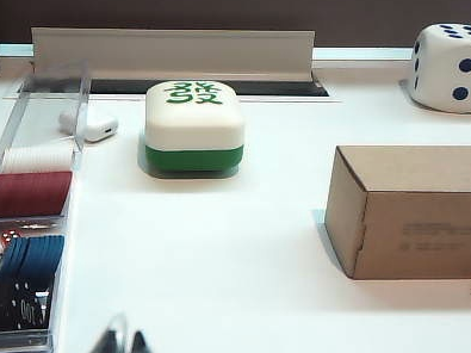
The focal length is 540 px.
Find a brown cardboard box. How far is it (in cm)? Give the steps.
Position in the image: (411, 211)
Edges: (435, 147), (435, 278)
Size in the image = 278 - 147 = 131 px
Physical size ≈ 8.9 cm
Distance = focal length · physical size / size in the image = 540 · 8.9 / 131 = 36.7 cm
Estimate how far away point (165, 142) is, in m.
0.45
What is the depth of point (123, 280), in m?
0.35
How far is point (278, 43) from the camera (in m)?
0.70
